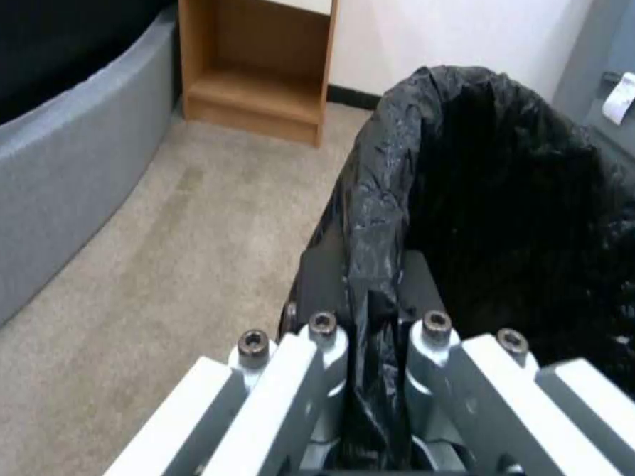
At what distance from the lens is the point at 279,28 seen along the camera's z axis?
1168 mm

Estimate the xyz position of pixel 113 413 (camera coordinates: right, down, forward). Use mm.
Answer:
(-261, 169, 444)

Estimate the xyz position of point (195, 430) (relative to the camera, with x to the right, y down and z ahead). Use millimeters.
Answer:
(-24, 28, 67)

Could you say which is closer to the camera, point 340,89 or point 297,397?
point 297,397

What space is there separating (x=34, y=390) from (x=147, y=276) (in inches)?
7.74

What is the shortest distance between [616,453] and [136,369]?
53.8 cm

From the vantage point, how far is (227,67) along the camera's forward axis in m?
1.143

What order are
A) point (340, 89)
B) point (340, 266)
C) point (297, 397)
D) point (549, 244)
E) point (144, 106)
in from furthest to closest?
point (340, 89), point (144, 106), point (549, 244), point (340, 266), point (297, 397)

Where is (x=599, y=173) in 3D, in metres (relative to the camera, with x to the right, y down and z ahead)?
(0.154, -0.026, 0.184)

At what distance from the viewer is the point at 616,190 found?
0.604ft

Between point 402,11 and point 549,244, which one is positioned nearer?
point 549,244

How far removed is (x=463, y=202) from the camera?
0.197m

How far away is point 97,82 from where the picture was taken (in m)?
0.632

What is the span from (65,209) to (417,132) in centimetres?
61.8

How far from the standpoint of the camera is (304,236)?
2.445ft

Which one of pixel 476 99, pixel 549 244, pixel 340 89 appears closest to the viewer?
pixel 476 99

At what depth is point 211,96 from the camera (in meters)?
0.979

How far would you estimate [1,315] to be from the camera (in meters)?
0.488

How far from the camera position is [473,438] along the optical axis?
0.241 feet

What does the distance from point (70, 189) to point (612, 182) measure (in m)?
0.681

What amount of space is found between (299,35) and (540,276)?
1115 mm

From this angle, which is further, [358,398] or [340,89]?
[340,89]

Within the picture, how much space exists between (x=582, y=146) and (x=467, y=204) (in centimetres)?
6.2
